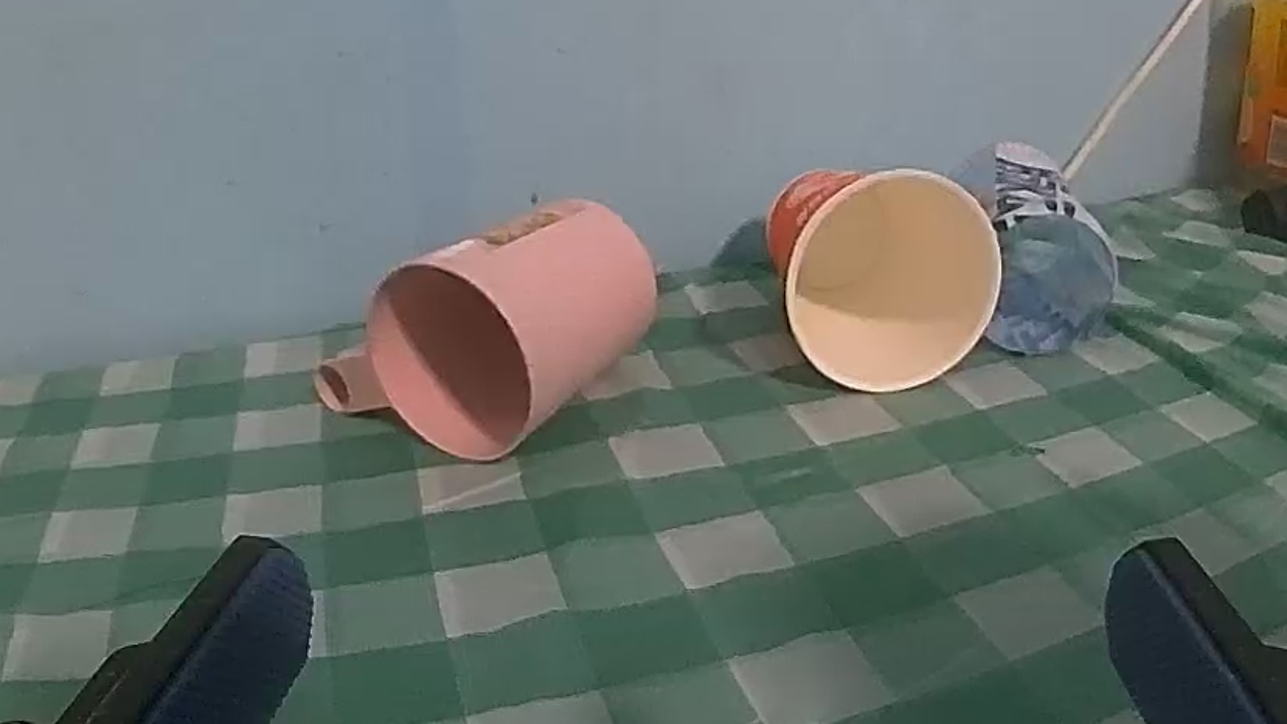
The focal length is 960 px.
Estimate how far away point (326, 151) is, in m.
0.403
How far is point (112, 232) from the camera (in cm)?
37.3
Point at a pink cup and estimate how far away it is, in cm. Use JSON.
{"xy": [523, 319], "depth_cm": 30.5}
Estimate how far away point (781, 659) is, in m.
0.238
